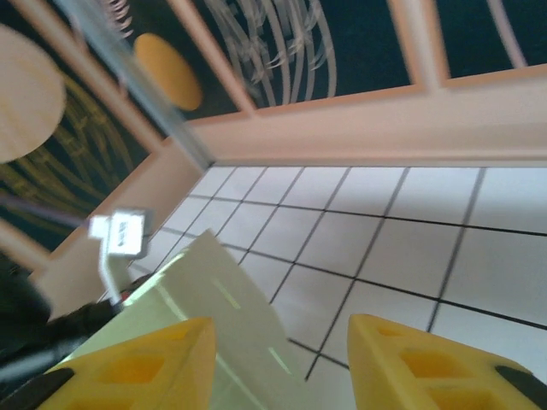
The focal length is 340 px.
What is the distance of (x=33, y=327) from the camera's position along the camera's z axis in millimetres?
241

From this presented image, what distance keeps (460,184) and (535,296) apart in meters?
0.17

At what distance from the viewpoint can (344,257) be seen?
1.472ft

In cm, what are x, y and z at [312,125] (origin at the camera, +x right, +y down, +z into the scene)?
(7.0, -14.8, 60.3)

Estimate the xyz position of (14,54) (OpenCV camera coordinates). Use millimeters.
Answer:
(-476, -285, 617)

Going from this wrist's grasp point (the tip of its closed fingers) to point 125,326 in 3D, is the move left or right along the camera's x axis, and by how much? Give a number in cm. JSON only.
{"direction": "left", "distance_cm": 6.1}

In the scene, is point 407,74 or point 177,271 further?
point 407,74

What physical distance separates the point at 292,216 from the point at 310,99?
19.6 cm

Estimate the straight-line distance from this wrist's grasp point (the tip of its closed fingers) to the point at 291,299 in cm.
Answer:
36.3

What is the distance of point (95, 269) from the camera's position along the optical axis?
0.73 m

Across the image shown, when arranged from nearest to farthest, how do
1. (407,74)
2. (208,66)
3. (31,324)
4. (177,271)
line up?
1. (177,271)
2. (31,324)
3. (407,74)
4. (208,66)

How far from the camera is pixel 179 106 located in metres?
0.79

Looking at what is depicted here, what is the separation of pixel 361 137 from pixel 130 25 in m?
0.50

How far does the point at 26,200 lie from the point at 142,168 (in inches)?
9.42

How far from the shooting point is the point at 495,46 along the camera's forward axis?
0.36 meters

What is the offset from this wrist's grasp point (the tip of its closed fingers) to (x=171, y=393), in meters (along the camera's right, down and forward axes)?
(-0.020, -0.002, -0.034)

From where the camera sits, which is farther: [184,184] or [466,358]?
[184,184]

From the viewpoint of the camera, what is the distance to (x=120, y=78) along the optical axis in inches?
29.40

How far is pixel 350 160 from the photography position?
591 mm

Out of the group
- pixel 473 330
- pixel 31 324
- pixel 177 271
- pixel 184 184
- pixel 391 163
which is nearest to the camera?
pixel 177 271

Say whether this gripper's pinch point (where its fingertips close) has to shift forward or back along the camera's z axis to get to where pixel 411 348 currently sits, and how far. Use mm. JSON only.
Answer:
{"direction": "back", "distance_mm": 23}

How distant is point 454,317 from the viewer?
33.0cm

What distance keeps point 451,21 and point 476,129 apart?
0.473 feet

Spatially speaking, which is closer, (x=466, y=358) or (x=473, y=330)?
(x=466, y=358)

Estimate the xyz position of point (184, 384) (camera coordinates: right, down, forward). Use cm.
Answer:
(-1.8, 3.5, 6.6)

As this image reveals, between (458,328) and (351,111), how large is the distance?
343 millimetres

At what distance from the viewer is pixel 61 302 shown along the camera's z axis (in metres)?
0.70
